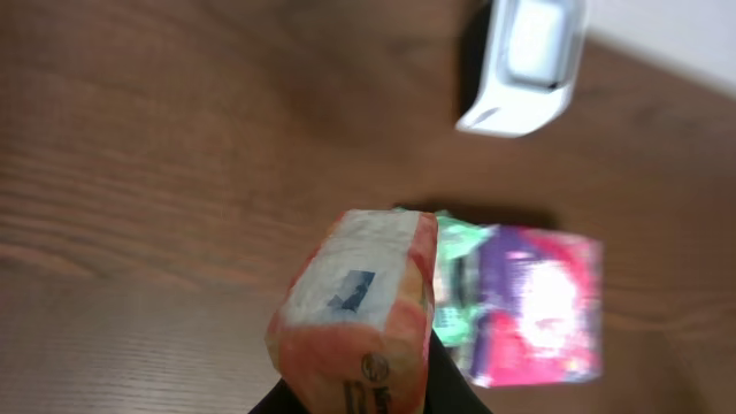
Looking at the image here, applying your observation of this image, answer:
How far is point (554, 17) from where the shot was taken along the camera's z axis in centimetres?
32.3

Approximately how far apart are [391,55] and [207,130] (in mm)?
185

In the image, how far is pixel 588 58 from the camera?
0.443m

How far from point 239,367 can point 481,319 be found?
197mm

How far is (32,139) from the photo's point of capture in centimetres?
26.8

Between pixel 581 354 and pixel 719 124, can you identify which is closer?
pixel 581 354

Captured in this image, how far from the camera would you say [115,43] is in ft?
0.957

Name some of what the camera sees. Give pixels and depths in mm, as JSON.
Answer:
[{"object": "small orange-white packet", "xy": [354, 309], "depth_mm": 66}]

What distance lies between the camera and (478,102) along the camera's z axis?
0.329 metres

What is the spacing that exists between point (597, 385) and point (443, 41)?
0.398 m

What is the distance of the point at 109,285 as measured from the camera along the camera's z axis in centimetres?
27.3

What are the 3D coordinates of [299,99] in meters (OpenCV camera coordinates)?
(-0.063, -0.096, 0.331)

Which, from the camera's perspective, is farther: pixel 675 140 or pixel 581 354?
pixel 675 140

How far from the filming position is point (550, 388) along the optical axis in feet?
1.234

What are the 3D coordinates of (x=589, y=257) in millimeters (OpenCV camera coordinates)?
(201, 45, 341)

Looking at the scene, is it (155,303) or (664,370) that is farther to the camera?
(664,370)

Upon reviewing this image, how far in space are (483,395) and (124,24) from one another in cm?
45.0

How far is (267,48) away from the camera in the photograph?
0.327 metres
